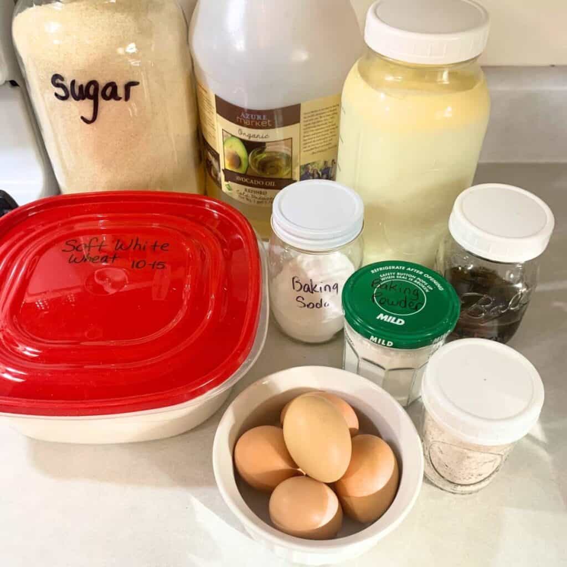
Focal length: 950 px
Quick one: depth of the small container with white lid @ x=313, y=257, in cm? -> 65.3cm
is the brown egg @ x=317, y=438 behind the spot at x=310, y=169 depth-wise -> no
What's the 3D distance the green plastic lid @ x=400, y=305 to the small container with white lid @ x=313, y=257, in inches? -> 3.1in
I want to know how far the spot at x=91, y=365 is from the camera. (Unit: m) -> 0.597m
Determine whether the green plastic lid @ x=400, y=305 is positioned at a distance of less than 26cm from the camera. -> no
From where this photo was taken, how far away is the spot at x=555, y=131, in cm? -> 82.0cm
